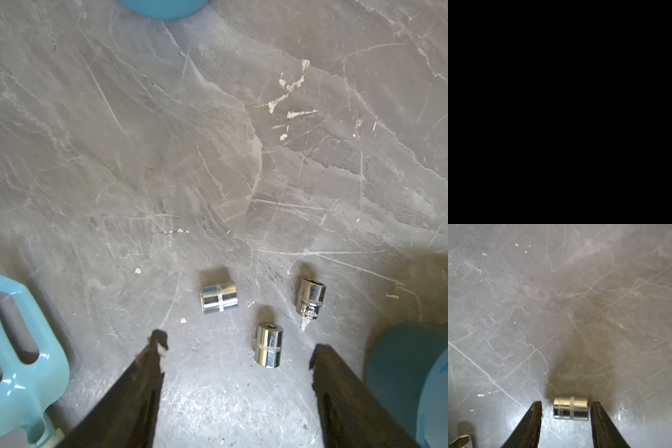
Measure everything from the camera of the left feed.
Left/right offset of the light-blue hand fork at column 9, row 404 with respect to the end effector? Left 14.7 centimeters.
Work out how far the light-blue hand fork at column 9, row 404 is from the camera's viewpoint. Approximately 16.4 centimeters.
